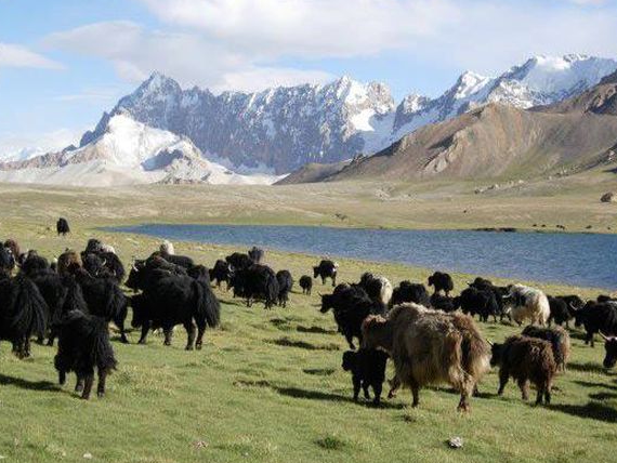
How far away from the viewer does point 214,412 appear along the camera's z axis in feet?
41.3

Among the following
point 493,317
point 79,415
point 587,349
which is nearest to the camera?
point 79,415

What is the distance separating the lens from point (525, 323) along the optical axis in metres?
28.9

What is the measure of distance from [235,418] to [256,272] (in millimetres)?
15285

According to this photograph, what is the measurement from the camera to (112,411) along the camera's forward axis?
11.8 metres

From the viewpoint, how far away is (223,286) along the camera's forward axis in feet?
112

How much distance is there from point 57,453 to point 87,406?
2.31 meters

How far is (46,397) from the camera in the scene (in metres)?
12.1

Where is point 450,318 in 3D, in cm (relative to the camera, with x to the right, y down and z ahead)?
(265, 163, 1423)

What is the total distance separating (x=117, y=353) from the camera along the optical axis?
17.0 meters

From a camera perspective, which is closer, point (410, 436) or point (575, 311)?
point (410, 436)

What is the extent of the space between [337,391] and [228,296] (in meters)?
15.2

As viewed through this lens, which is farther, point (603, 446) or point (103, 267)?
point (103, 267)

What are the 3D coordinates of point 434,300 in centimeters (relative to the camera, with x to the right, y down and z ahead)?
(457, 249, 2768)

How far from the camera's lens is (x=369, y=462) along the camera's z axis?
10.7 meters

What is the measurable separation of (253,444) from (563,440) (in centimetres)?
537

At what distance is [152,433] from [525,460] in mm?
5509

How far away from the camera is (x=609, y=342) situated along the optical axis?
20113mm

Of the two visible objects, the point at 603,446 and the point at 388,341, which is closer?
the point at 603,446

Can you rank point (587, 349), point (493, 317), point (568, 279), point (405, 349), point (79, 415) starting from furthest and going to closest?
point (568, 279)
point (493, 317)
point (587, 349)
point (405, 349)
point (79, 415)

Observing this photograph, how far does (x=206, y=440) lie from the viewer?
10955 millimetres

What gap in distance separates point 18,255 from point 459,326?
21796mm

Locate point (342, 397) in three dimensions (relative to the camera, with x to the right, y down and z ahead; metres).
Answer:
(0.66, 3.21, 14.73)
